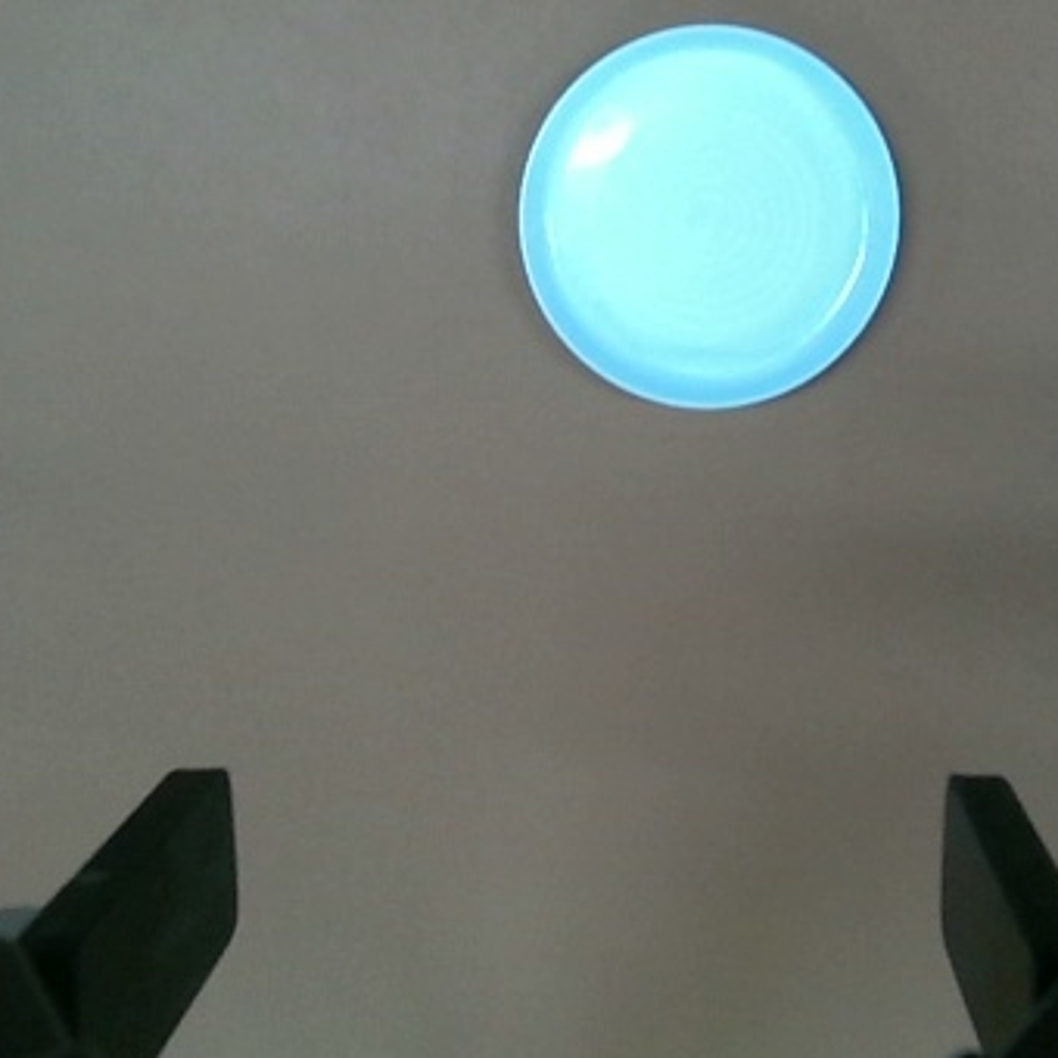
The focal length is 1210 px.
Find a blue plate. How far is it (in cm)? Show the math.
Position in the image: (714, 216)
Opposite edges: (709, 26), (709, 409)
Size in pixels = 409 − 26 = 383 px
True size ≈ 18.7 cm
Distance = focal length × true size / size in pixels = 1210 × 18.7 / 383 = 59.1 cm
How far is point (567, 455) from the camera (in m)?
0.628
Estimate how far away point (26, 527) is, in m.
0.649
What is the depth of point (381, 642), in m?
0.647
